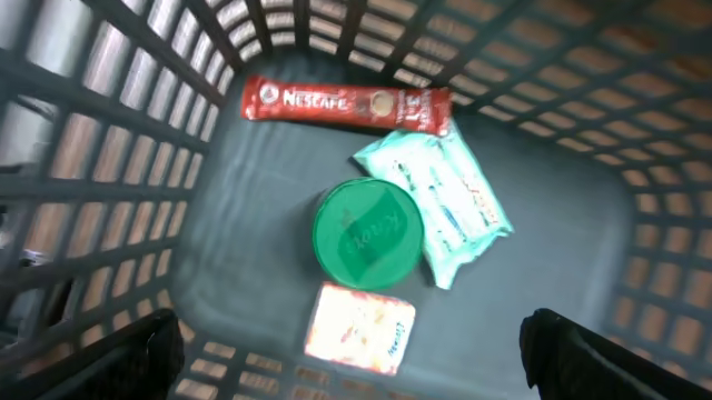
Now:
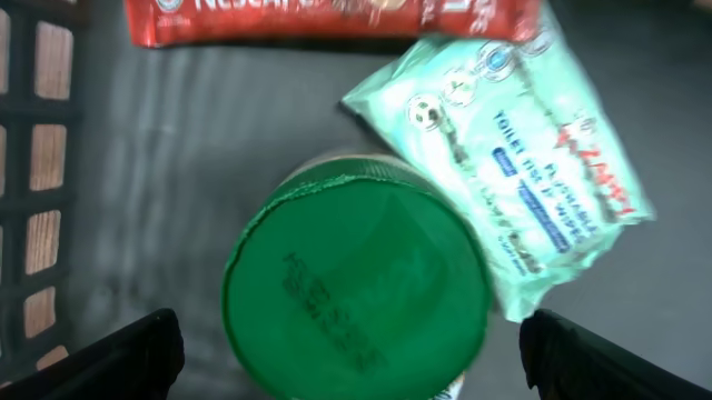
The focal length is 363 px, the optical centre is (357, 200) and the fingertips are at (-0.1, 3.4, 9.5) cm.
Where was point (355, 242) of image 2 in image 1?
[371, 205]
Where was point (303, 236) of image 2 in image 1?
[351, 201]
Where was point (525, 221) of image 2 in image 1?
[445, 224]
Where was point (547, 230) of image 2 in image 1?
[456, 229]
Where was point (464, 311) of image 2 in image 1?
[414, 239]
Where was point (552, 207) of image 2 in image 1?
[458, 217]
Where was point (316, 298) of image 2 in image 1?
[353, 229]
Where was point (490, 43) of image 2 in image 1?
[427, 135]
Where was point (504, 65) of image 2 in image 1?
[434, 145]
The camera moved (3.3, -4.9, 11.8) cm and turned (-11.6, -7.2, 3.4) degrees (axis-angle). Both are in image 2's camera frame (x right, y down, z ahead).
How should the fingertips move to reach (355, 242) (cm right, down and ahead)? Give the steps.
Same point in image 1: (371, 205)
Lens distortion: small
With the camera's turn undone = (371, 205) rotated by (11.6, 7.2, -3.4) degrees = (416, 128)
Parallax in y = 128 - 242 = -114 px
Pixels from centre = 128 - 200 = -72 px
Depth = (focal length * move down - pixels from centre * move ahead) / parallax = (363 * (-4.9) - (-72) * 11.8) / (-114) = (-1778.7 - (-849.6)) / (-114) = -929.1 / (-114) = 8.2 cm
Right of the camera = (x - centre x) * depth / focal length = (355 - 357) * 8.2 / 363 = 0.0 cm
Down from the camera = (y - centre y) * depth / focal length = (242 - 200) * 8.2 / 363 = 0.9 cm
From the fingertips = (right, down, depth) - fingertips = (0.0, 0.9, 8.2) - (-0.1, 3.4, 9.5) = (0.1, -2.5, -1.3) cm
Between the fingers? no
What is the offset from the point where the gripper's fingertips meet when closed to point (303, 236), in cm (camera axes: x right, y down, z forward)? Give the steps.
Same point in image 1: (351, 201)
Lens distortion: small
With the camera's turn undone = (351, 201) rotated by (11.6, 7.2, -3.4) degrees = (395, 125)
Parallax in y = 125 - 236 = -111 px
Pixels from centre = 125 - 200 = -75 px
Depth = (focal length * move down - pixels from centre * move ahead) / parallax = (363 * (-4.9) - (-75) * 11.8) / (-111) = (-1778.7 - (-885)) / (-111) = -893.7 / (-111) = 8.1 cm
Right of the camera = (x - centre x) * depth / focal length = (303 - 357) * 8.1 / 363 = -1.2 cm
Down from the camera = (y - centre y) * depth / focal length = (236 - 200) * 8.1 / 363 = 0.8 cm
From the fingertips = (right, down, depth) - fingertips = (-1.2, 0.8, 8.1) - (-0.1, 3.4, 9.5) = (-1.1, -2.6, -1.4) cm
Between the fingers? no
